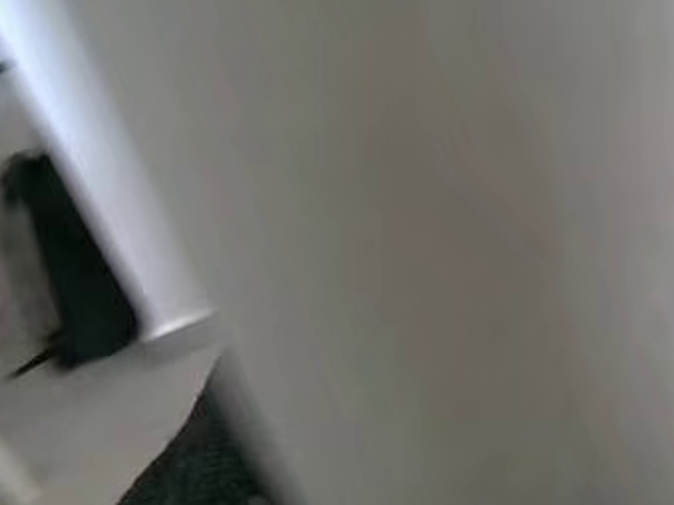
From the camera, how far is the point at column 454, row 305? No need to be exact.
2 in.
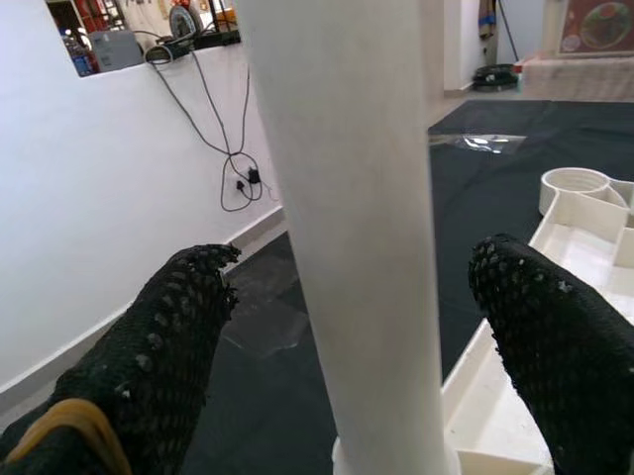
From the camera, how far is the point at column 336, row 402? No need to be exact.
4 in.
